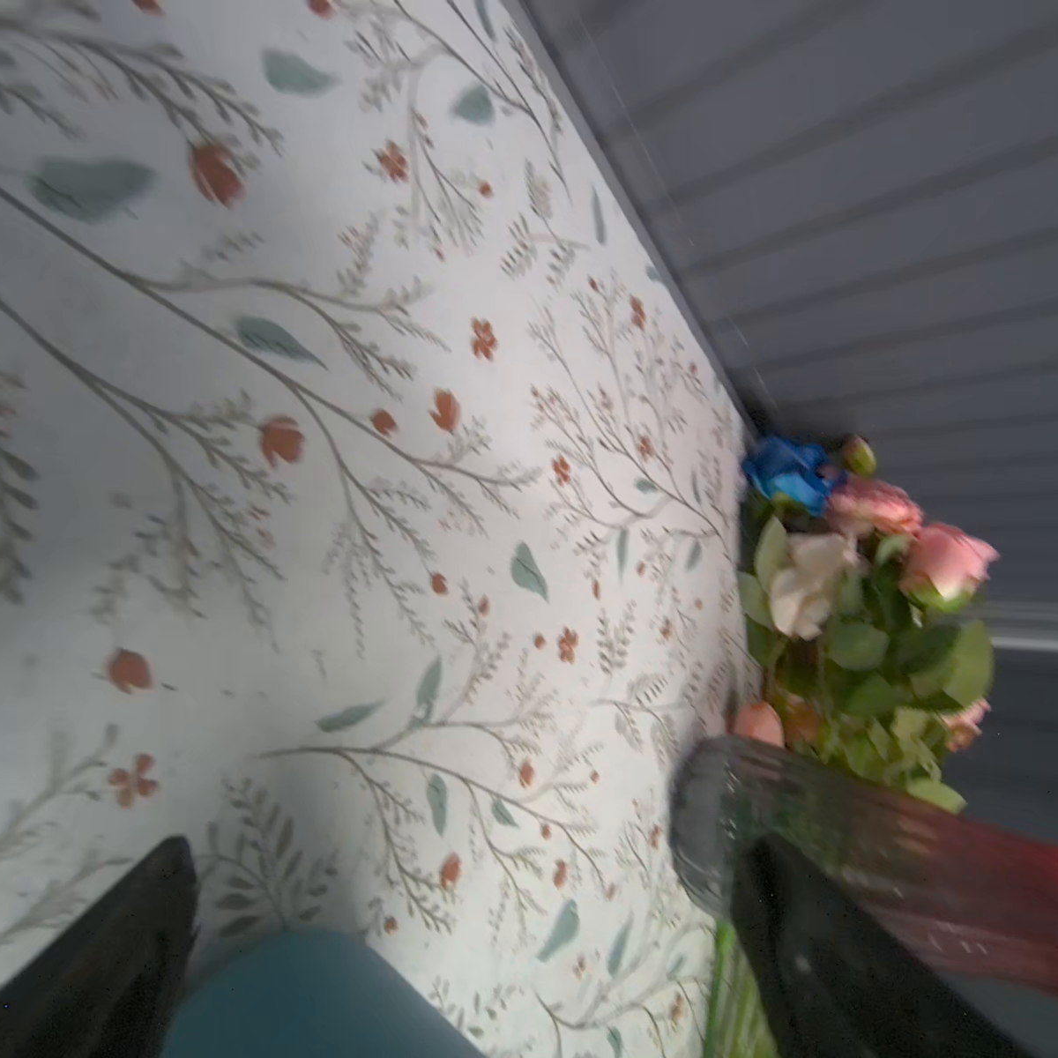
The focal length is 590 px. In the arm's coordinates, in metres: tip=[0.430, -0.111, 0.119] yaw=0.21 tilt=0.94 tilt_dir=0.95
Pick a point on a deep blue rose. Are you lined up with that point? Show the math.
Deep blue rose: at (782, 468)
Where the gripper would land if lowered straight down: (198, 758)
Offset right in the image ≈ 0.406 m
Offset up in the image ≈ 0.131 m
Image right, in the arm's axes = (cos(yaw), sin(yaw)) = (cos(0.21), sin(0.21)) = (0.978, 0.208)
Image up, in the arm's axes = (-sin(yaw), cos(yaw)) = (-0.208, 0.978)
Move = offset right * image right + offset up * image up = 0.406 * (0.978, 0.208) + 0.131 * (-0.208, 0.978) = (0.370, 0.213) m
Target = tip + move = (0.430, -0.111) + (0.370, 0.213) = (0.800, 0.102) m
Length of the move = sqrt(0.370^2 + 0.213^2) = 0.427 m
Lined up (within 0.02 m)? 0.427 >= 0.02, so no
